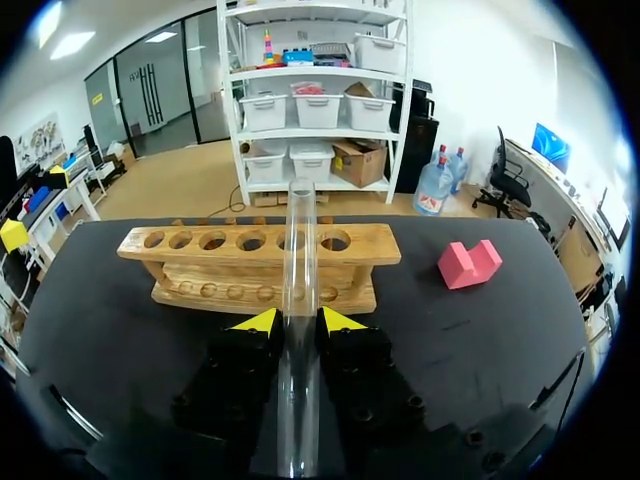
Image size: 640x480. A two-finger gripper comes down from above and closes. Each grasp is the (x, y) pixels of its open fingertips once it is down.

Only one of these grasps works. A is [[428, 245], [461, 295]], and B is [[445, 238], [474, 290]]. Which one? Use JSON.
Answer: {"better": "B", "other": "slips"}

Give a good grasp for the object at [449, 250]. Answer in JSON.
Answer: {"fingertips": [[444, 240], [474, 287]]}

